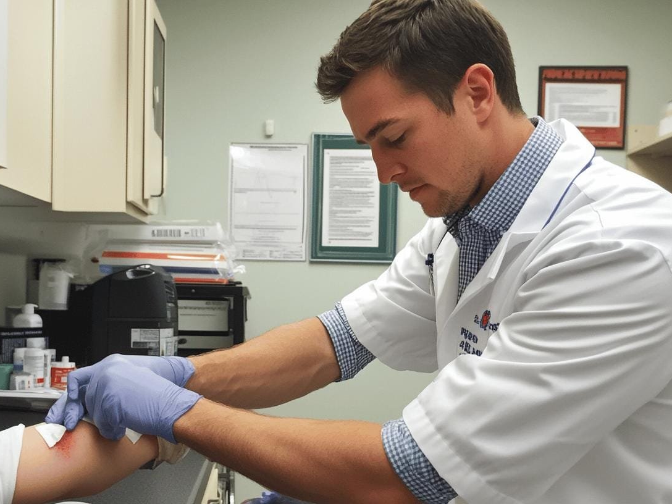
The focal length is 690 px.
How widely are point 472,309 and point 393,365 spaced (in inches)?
13.6

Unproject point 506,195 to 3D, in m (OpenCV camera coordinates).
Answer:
(0.26, -0.09, 1.08)

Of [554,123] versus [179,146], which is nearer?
[554,123]

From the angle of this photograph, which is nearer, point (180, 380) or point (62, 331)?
point (180, 380)

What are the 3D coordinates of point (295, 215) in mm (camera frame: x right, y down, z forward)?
(-172, -155, 2921)

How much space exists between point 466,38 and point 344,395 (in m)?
2.06

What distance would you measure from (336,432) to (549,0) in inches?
102

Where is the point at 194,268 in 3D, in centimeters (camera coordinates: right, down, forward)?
(-48, 6, 234)

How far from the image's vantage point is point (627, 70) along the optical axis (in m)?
2.97

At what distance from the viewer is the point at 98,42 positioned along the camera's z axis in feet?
5.37

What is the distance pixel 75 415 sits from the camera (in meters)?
1.09

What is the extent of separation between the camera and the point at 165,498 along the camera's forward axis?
3.47ft

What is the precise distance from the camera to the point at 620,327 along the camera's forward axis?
0.84 meters

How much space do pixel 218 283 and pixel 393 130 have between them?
55.3 inches

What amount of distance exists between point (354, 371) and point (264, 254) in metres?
1.54

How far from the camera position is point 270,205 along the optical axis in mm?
2916

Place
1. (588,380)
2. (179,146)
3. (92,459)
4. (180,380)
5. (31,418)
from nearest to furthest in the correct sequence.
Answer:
1. (588,380)
2. (92,459)
3. (180,380)
4. (31,418)
5. (179,146)

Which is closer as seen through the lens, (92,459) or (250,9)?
(92,459)

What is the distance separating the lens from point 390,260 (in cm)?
292

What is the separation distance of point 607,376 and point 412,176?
429mm

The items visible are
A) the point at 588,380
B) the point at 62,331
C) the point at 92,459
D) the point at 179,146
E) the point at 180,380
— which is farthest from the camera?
the point at 179,146

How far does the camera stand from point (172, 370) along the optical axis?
1.20 m

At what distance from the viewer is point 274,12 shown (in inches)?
115
